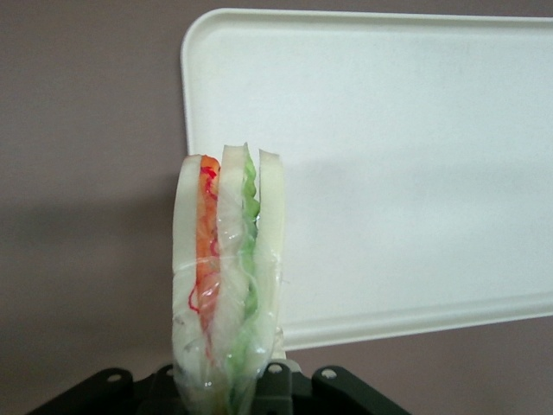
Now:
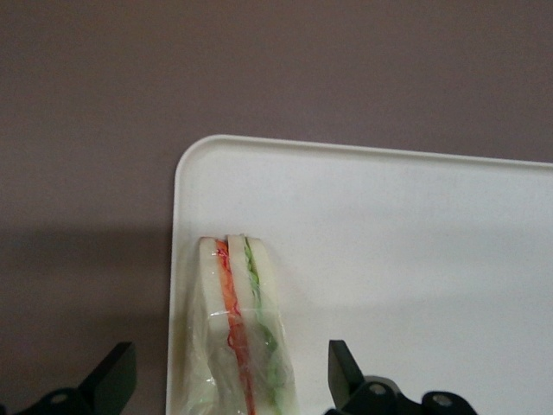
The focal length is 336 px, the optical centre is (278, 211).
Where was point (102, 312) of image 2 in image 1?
[128, 202]
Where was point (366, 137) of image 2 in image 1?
[373, 4]
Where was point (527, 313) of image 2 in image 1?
[538, 180]
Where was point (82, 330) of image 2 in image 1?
[112, 220]
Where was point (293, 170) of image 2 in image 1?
[299, 45]
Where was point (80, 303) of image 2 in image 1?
[106, 194]
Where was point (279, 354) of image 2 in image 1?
moved
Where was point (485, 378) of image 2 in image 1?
[496, 244]
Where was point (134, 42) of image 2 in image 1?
out of view
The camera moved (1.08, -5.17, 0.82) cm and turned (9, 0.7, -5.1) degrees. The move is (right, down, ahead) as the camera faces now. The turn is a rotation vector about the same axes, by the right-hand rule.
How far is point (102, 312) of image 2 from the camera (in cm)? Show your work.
Match in image 1: (128, 202)
Lens distortion: small
With the camera's turn undone = (128, 202) rotated by (-9, -0.7, 5.1) degrees = (121, 241)
Parallax in y = 241 - 312 = -71 px
Pixels from centre = 241 - 211 = 30 px
Depth = (focal length · move down - pixels from centre · move ahead) / parallax = (336 · (-5.17) - 30 · 0.82) / (-71) = (-1737.12 - 24.6) / (-71) = -1761.72 / (-71) = 24.8 cm
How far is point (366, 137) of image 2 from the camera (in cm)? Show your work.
Match in image 1: (373, 4)
Lens distortion: small
With the camera's turn undone = (373, 4) rotated by (-9, -0.7, 5.1) degrees = (376, 79)
Parallax in y = 79 - 137 = -58 px
Pixels from centre = 79 - 211 = -132 px
Depth = (focal length · move down - pixels from centre · move ahead) / parallax = (336 · (-5.17) - (-132) · 0.82) / (-58) = (-1737.12 - (-108.24)) / (-58) = -1628.88 / (-58) = 28.1 cm
